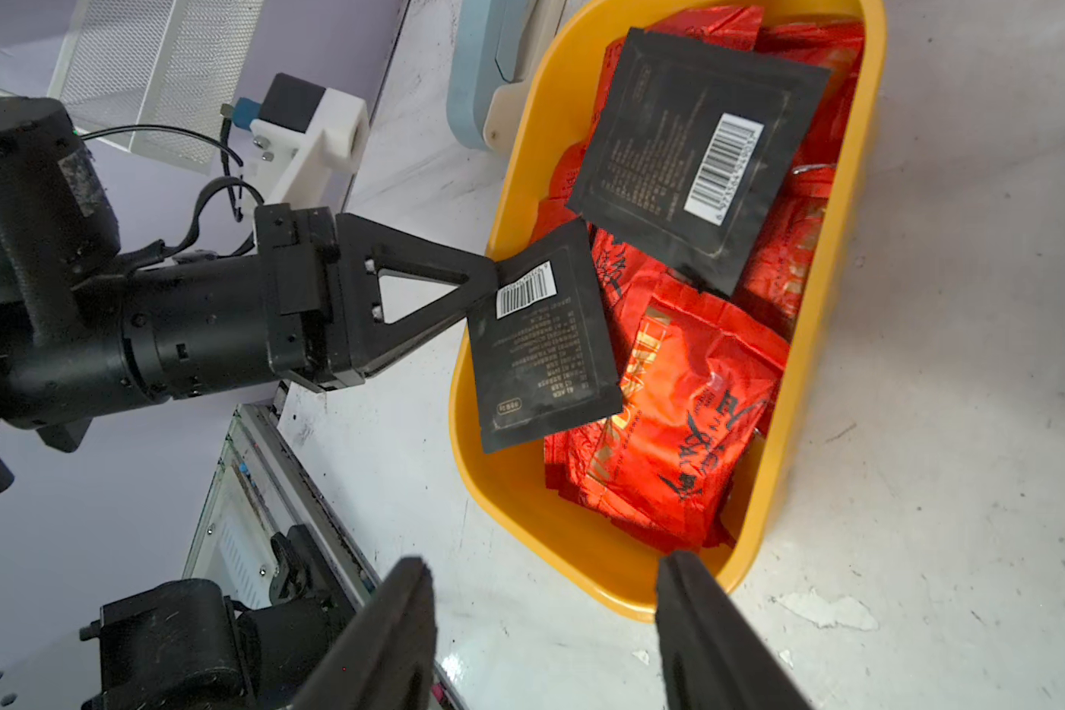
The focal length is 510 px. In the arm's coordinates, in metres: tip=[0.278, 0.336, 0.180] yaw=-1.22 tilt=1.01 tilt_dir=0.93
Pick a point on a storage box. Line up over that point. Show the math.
Storage box: pixel (534, 135)
Spot straight below the gripper: (742, 538)
Offset right in the picture ≈ -0.091 m
Offset up in the picture ≈ 0.180 m
Picture right, in the arm's axes = (cos(yaw), sin(yaw)) = (cos(-1.22), sin(-1.22)) = (0.344, -0.939)
Picture up, in the arm's axes = (-sin(yaw), cos(yaw)) = (0.939, 0.344)
Move = offset right × picture right + offset up × picture up = -0.091 × (0.344, -0.939) + 0.180 × (0.939, 0.344) = (0.138, 0.147) m
Goal = tip + move = (0.278, 0.336) + (0.138, 0.147) = (0.416, 0.483) m
Distance to move = √(0.138² + 0.147²) = 0.202 m
Lined up before the move (within 0.02 m)? 0.202 ≥ 0.02, so no
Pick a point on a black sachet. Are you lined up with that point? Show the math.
Black sachet: pixel (543, 349)
Spot straight below the gripper: (742, 538)
Offset right in the picture ≈ -0.083 m
Offset up in the picture ≈ 0.069 m
Picture right, in the arm's axes = (cos(yaw), sin(yaw)) = (cos(-1.22), sin(-1.22)) = (0.344, -0.939)
Picture up, in the arm's axes = (-sin(yaw), cos(yaw)) = (0.939, 0.344)
Move = offset right × picture right + offset up × picture up = -0.083 × (0.344, -0.939) + 0.069 × (0.939, 0.344) = (0.036, 0.102) m
Goal = tip + move = (0.278, 0.336) + (0.036, 0.102) = (0.314, 0.438) m
Distance to move = √(0.036² + 0.102²) = 0.108 m
Lined up (within 0.02 m)? 0.108 ≥ 0.02, so no
